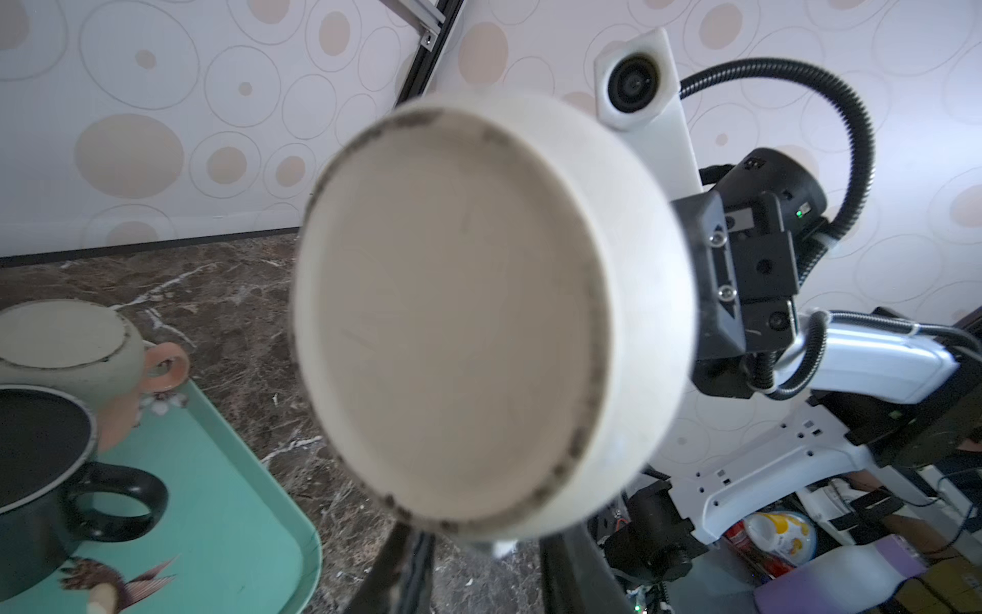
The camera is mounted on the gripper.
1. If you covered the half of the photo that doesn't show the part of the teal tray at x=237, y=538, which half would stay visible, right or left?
left
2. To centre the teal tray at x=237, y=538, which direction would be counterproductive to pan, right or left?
right
